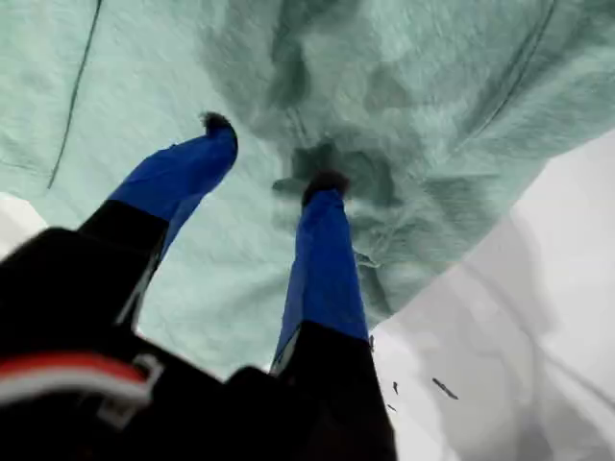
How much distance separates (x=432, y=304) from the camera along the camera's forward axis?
9.01 inches

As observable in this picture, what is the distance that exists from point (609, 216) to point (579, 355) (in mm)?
78

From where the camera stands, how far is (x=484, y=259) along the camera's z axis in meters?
0.205

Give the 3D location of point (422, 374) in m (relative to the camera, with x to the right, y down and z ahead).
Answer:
(0.064, 0.079, 0.259)

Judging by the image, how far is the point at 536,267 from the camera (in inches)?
7.83

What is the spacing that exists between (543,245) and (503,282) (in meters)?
0.026

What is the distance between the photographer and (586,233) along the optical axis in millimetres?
182

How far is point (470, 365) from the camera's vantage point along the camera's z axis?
243 millimetres

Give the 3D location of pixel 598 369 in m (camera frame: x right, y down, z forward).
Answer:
(0.134, 0.064, 0.218)

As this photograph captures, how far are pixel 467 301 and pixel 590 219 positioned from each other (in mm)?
65

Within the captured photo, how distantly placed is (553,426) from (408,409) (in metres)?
0.075

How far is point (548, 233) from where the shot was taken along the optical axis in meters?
0.187

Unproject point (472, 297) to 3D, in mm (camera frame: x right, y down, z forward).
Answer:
(77, 31, 219)

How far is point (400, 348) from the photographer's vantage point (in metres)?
0.254

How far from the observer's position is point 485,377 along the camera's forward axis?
244 mm

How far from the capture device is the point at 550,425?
24.5cm

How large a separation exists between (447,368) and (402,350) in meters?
0.025

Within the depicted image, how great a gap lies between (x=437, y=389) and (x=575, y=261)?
0.356ft
